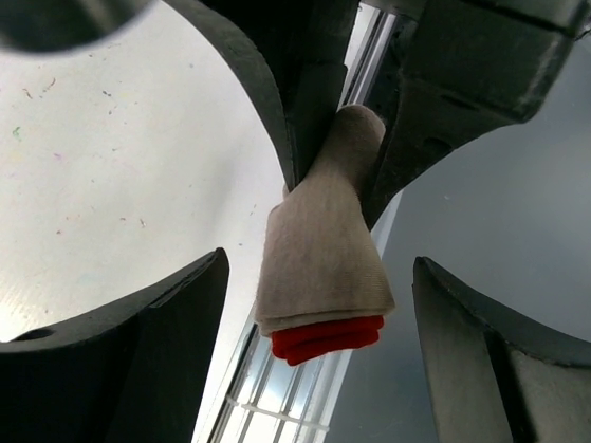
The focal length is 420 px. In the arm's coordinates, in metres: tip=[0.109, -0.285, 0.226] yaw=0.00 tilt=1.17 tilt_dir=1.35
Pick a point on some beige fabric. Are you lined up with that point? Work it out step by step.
Beige fabric: at (322, 274)
Where the gripper would land if lowered vertically: (320, 263)
Offset right in the picture ≈ -0.008 m
Offset up in the picture ≈ -0.006 m
Picture right, in the arm's axes = (cos(yaw), sin(yaw)) = (cos(0.00), sin(0.00)) = (1.000, 0.000)
Picture up, in the arm's axes = (-sin(yaw), cos(yaw)) = (0.000, 1.000)
Move = offset right × picture right + offset up × picture up = -0.008 × (1.000, 0.000) + (-0.006) × (0.000, 1.000) = (-0.008, -0.006) m
Target = tip + move = (0.109, -0.285) + (-0.008, -0.006) = (0.101, -0.291) m
Length of the move = √((-0.008)² + (-0.006)²) = 0.010 m
Lined up (within 0.02 m)? 0.010 < 0.02, so yes
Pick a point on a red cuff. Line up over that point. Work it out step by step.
Red cuff: at (299, 344)
Where the gripper would land if lowered vertically: (320, 263)
Offset right in the picture ≈ -0.013 m
Offset up in the picture ≈ -0.027 m
Picture right, in the arm's axes = (cos(yaw), sin(yaw)) = (cos(0.00), sin(0.00)) = (1.000, 0.000)
Picture up, in the arm's axes = (-sin(yaw), cos(yaw)) = (0.000, 1.000)
Move = offset right × picture right + offset up × picture up = -0.013 × (1.000, 0.000) + (-0.027) × (0.000, 1.000) = (-0.013, -0.027) m
Target = tip + move = (0.109, -0.285) + (-0.013, -0.027) = (0.096, -0.312) m
Length of the move = √((-0.013)² + (-0.027)²) = 0.030 m
Lined up before the move (within 0.02 m)? 0.030 ≥ 0.02, so no
